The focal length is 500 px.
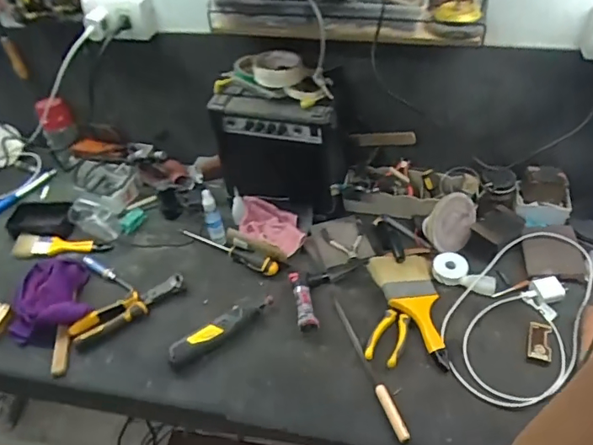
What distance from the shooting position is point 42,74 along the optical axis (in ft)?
3.559

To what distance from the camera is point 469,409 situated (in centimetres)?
74.3

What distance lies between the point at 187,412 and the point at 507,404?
1.632 feet

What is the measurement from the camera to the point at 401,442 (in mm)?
714

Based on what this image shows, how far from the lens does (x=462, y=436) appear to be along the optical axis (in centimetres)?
71.0

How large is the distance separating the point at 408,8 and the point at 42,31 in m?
0.712

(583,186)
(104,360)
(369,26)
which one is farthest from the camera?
(583,186)

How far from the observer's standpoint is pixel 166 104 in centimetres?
106.3

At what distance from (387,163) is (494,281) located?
0.334 m

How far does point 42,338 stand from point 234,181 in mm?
469

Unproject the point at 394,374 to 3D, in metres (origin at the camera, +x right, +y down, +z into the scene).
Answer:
(0.157, 0.242, 0.788)

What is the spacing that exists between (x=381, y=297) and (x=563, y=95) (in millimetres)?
515

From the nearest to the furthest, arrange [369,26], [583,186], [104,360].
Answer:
1. [369,26]
2. [104,360]
3. [583,186]

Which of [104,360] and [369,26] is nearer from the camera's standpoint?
[369,26]

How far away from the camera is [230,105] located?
940 mm

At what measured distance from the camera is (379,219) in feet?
3.415

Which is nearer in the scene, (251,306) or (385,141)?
(251,306)

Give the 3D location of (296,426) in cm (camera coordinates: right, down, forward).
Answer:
(0.0, 30.7, 74.9)

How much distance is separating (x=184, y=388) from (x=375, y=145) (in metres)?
0.589

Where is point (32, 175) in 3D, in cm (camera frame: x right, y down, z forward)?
(-63.7, -11.3, 122.7)

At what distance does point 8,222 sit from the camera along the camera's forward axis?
108.2cm

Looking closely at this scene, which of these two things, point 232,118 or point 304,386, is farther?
point 232,118

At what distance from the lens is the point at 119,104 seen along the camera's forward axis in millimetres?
1088
